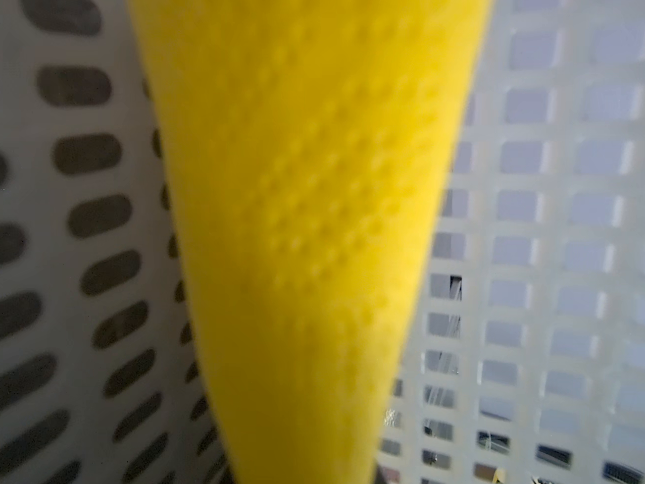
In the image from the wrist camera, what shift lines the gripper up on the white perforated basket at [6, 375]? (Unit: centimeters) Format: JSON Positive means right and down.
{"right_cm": -4.4, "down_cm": -4.2}
